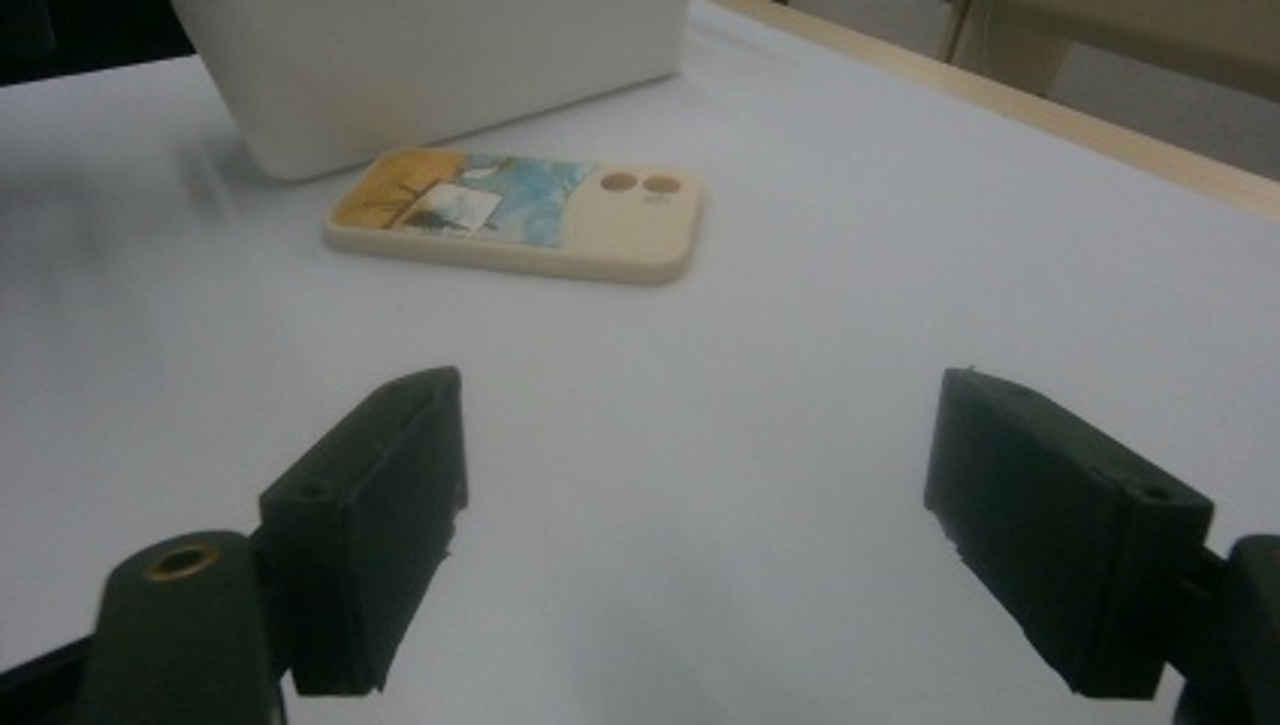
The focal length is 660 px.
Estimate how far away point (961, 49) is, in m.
1.612
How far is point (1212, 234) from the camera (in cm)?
30.6
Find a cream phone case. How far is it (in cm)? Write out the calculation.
Location: (454, 206)
Edge pixels: (341, 199), (696, 229)
Apparent size = sqrt((696 - 341)**2 + (229 - 199)**2) = 356 px
Physical size ~ 16.6 cm
Distance = focal length * physical size / apparent size = 660 * 16.6 / 356 = 30.8 cm
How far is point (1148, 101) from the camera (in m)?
1.917
